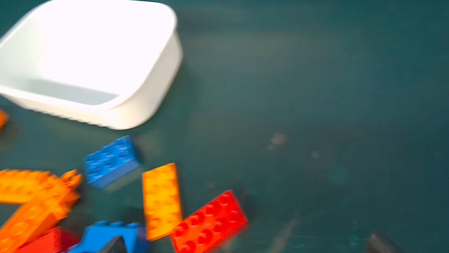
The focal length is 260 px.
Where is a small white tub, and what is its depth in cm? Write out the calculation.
Position in the image: (86, 62)
Endpoints: (3, 35), (175, 74)
Span in pixels = sqrt((175 - 3)^2 + (74 - 35)^2) = 176 px
True span ≈ 25.0 cm
Distance from the camera = focal length * true span / span in pixels = 260 * 25.0 / 176 = 36.9 cm
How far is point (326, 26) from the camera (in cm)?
37.8
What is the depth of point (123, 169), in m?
0.290
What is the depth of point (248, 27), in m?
0.401
